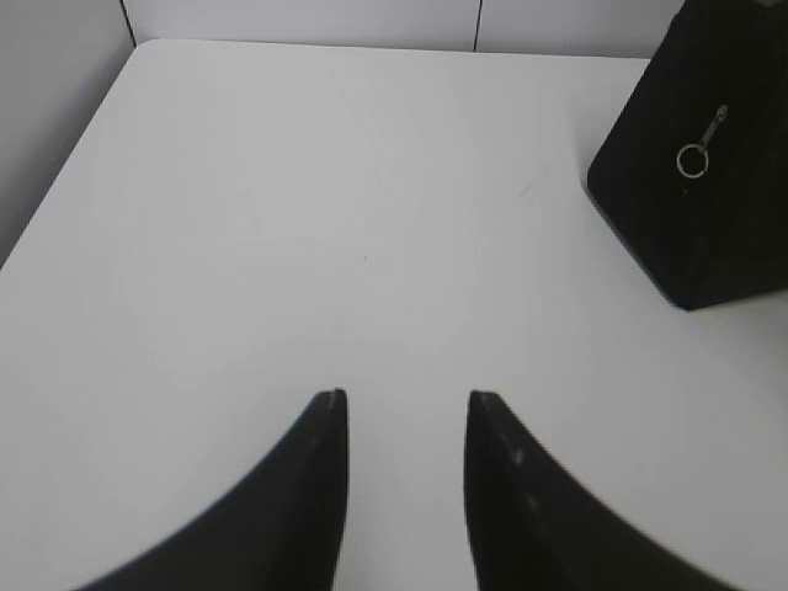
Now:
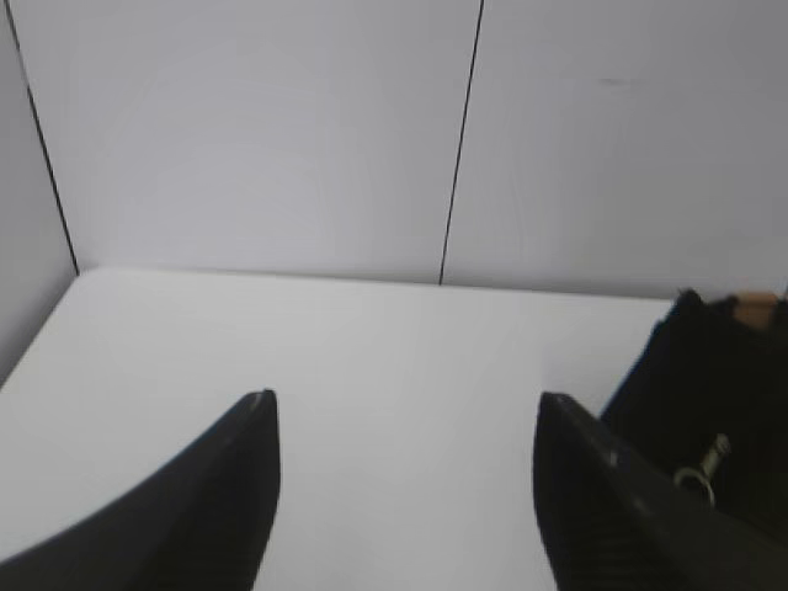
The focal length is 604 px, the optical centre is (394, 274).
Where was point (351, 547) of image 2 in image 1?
[381, 205]
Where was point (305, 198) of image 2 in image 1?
out of view
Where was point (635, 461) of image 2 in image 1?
on the gripper
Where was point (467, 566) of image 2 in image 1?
[476, 216]
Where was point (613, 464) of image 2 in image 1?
on the gripper
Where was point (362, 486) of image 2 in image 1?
[389, 168]
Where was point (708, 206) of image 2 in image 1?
out of view
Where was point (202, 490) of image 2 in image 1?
on the gripper
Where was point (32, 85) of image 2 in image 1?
out of view
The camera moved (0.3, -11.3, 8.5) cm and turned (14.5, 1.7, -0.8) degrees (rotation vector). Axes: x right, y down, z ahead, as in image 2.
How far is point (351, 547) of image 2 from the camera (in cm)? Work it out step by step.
Same point in image 1: (381, 205)
Lens distortion: small
With the camera's turn undone = (381, 205) rotated by (-14.5, -1.7, 0.8) degrees = (363, 358)
Shift in y = 358 - 547 = -189 px
Pixels from centre = 358 - 274 = 84 px
Depth = (focal length · move down - pixels from centre · move ahead) / shift = (604 · (-11.3) - 84 · 8.5) / (-189) = (-6825.2 - 714) / (-189) = -7539.2 / (-189) = 39.9 cm
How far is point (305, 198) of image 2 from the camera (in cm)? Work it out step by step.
Same point in image 1: out of view, so can't triangulate
Estimated depth ≈ 59.7 cm
